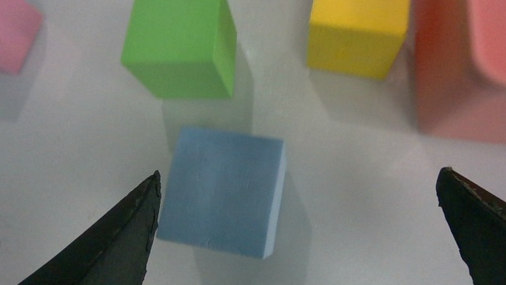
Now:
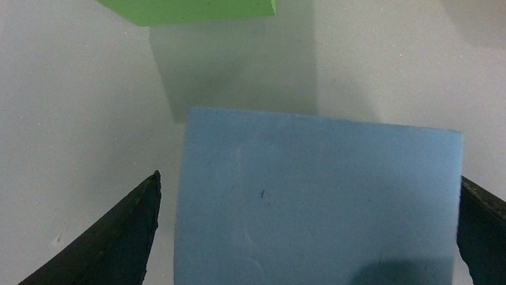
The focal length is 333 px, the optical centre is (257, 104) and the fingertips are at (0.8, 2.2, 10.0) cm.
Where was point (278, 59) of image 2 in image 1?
[231, 121]
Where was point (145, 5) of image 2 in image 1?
[164, 87]
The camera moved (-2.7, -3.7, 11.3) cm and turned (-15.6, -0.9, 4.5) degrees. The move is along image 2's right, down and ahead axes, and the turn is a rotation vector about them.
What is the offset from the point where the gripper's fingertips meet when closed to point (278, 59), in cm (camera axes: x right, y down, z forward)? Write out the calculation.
In image 1: (231, 121)
Lens distortion: small
Without the rotation = (231, 121) rotated by (15.6, 0.9, -4.5) degrees = (234, 31)
Parallax in x = 234 - 278 = -44 px
Pixels from centre = 234 - 257 = -23 px
Depth = (focal length × move right - pixels from centre × move ahead) / parallax = (333 × (-2.7) - (-23) × 11.3) / (-44) = (-899.1 - (-259.9)) / (-44) = -639.2 / (-44) = 14.5 cm
Right of the camera = (x - centre x) × depth / focal length = (278 - 257) × 14.5 / 333 = 0.9 cm
Down from the camera = (y - centre y) × depth / focal length = (59 - 104) × 14.5 / 333 = -2.0 cm
From the fingertips = (right, down, depth) - fingertips = (0.9, -2.0, 14.5) - (0.8, 2.2, 10.0) = (0.1, -4.2, 4.5) cm
Would closing now pinch that exact spot? no
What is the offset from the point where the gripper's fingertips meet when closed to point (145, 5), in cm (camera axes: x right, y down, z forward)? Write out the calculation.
In image 1: (164, 87)
Lens distortion: small
Without the rotation = (164, 87) rotated by (15.6, 0.9, -4.5) degrees = (160, 1)
Parallax in x = 160 - 145 = 15 px
Pixels from centre = 160 - 257 = -97 px
Depth = (focal length × move right - pixels from centre × move ahead) / parallax = (333 × (-2.7) - (-97) × 11.3) / 15 = (-899.1 - (-1096.1)) / 15 = 197 / 15 = 13.1 cm
Right of the camera = (x - centre x) × depth / focal length = (145 - 257) × 13.1 / 333 = -4.4 cm
Down from the camera = (y - centre y) × depth / focal length = (5 - 104) × 13.1 / 333 = -3.9 cm
From the fingertips = (right, down, depth) - fingertips = (-4.4, -3.9, 13.1) - (0.8, 2.2, 10.0) = (-5.2, -6.1, 3.1) cm
Would closing now pinch that exact spot? no
